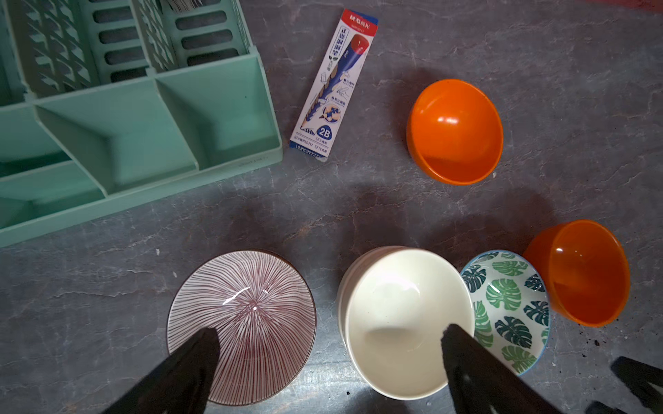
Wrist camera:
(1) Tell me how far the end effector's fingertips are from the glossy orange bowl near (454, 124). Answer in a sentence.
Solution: The glossy orange bowl near (454, 124) lies roughly 11.4 inches from the fingertips.
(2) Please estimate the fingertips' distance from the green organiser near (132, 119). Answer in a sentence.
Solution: Distance from the claw tips to the green organiser near (132, 119) is estimated at 9.7 inches.
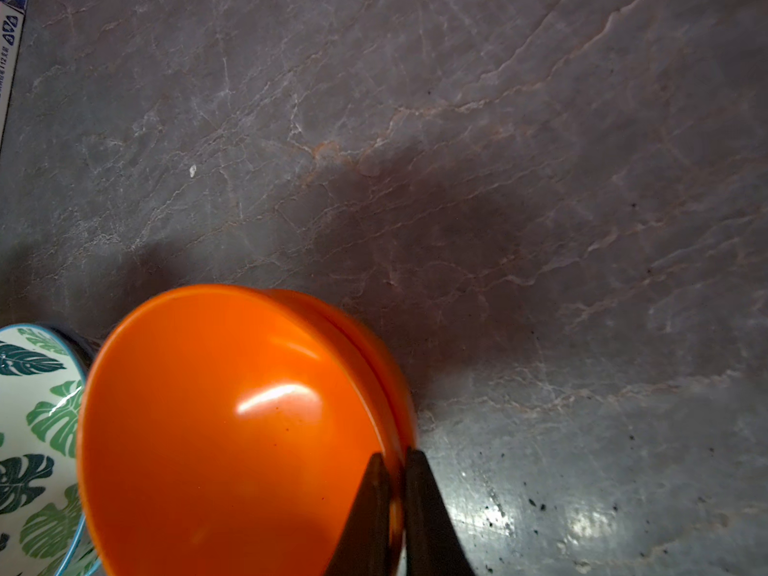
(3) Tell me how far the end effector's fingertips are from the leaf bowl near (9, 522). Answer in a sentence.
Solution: The leaf bowl near (9, 522) lies roughly 9.1 inches from the fingertips.
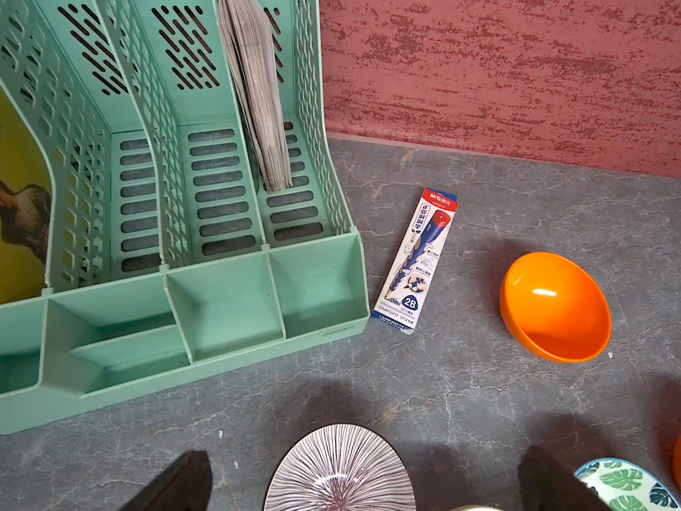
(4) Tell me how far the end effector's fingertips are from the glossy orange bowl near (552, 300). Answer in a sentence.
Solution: The glossy orange bowl near (552, 300) lies roughly 13.8 inches from the fingertips.
